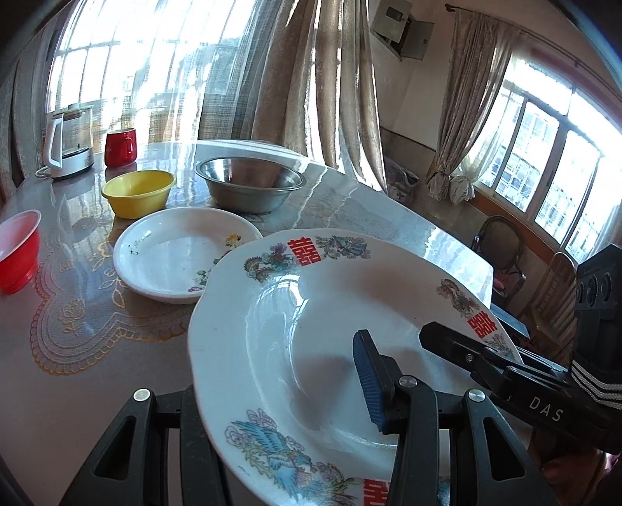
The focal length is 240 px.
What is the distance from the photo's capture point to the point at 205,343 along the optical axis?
79 millimetres

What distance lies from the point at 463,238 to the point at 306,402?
2308mm

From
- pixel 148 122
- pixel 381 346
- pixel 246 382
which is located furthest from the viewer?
pixel 148 122

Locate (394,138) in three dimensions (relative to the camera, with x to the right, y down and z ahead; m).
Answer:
(0.897, -1.390, 2.108)

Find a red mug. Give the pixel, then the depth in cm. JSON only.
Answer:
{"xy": [121, 147], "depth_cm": 35.4}

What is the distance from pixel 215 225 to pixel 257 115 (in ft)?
3.160

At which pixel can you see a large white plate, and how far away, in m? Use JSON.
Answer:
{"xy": [311, 311], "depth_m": 0.146}

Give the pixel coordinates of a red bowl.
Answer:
(18, 249)

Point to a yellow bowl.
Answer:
[138,193]

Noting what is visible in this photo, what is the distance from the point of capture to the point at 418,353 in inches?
5.80

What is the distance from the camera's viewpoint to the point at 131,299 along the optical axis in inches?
6.51

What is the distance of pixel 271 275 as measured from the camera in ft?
0.426

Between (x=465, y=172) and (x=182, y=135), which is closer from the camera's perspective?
(x=182, y=135)

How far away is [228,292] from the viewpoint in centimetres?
10.3

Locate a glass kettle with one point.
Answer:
[68, 140]

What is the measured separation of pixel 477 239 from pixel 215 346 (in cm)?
199.2

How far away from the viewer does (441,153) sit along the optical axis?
1690 millimetres

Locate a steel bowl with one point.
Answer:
[249,187]

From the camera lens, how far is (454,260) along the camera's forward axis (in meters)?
0.424

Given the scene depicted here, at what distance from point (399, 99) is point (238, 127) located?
1.823 metres

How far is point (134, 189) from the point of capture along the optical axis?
0.282 m

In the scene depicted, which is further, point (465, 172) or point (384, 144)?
point (384, 144)

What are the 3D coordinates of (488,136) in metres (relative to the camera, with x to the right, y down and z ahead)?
(1.566, -1.179, 1.392)
